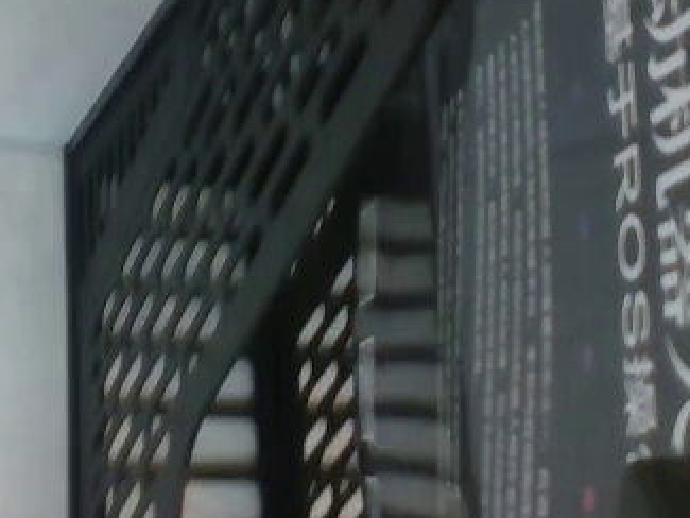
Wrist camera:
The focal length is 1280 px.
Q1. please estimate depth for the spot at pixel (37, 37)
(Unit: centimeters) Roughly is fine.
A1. 44 centimeters.

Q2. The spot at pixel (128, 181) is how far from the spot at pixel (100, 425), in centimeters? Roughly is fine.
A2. 9 centimeters.

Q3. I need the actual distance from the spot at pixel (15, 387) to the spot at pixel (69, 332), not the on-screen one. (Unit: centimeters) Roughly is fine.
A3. 3 centimeters.

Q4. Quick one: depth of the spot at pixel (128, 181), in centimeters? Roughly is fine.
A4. 44 centimeters.

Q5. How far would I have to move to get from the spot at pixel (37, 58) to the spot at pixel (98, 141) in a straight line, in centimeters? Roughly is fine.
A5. 4 centimeters.

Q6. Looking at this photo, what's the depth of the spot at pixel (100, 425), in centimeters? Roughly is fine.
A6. 45 centimeters.

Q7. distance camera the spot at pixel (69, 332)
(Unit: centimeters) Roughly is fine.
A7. 49 centimeters.

